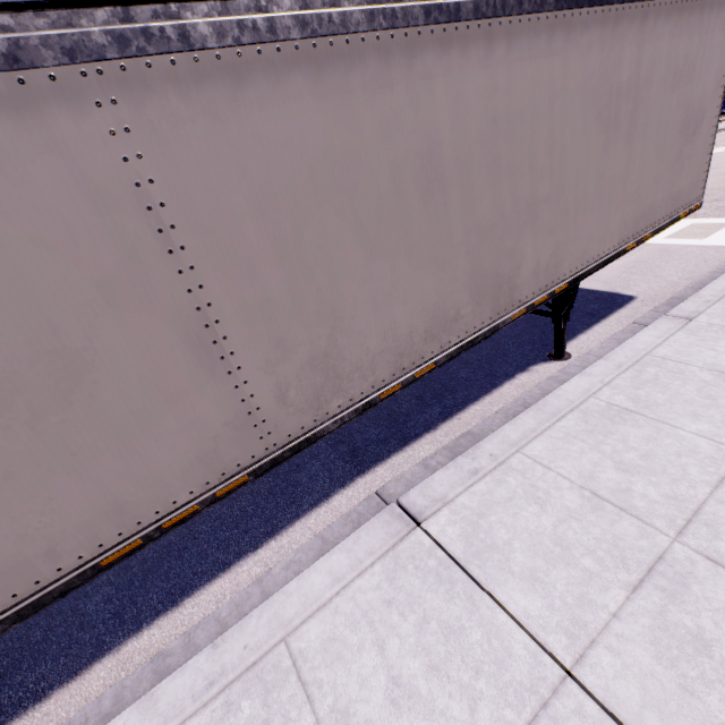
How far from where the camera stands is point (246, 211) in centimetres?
226

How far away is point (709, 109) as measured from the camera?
5070 millimetres

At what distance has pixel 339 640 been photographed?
2430 millimetres

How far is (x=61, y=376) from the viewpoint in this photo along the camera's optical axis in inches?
78.9

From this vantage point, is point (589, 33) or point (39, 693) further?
point (589, 33)

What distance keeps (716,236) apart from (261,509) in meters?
11.9

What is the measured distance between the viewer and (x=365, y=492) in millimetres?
3766

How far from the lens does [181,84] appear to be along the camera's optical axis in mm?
1906

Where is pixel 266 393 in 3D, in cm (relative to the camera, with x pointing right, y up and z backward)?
(-71, -23, -271)

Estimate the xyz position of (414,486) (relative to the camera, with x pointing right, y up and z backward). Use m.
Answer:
(0.51, -1.24, -3.62)

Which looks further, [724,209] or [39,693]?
[724,209]

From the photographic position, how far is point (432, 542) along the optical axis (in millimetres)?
2848

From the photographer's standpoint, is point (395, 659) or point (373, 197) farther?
point (373, 197)

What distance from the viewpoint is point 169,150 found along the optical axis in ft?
6.43

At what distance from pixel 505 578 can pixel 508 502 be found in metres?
0.66

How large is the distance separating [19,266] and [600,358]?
18.1 ft

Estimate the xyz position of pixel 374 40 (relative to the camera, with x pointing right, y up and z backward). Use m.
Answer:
(0.08, 2.10, -2.36)

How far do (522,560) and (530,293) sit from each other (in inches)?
109

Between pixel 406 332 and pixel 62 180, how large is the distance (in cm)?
247

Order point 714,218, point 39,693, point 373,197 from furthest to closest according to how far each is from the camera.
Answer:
1. point 714,218
2. point 39,693
3. point 373,197

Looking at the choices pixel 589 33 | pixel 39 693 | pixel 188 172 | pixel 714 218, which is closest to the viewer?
pixel 188 172

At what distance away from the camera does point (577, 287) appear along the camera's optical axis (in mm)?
4879

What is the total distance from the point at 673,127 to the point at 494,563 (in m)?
5.83
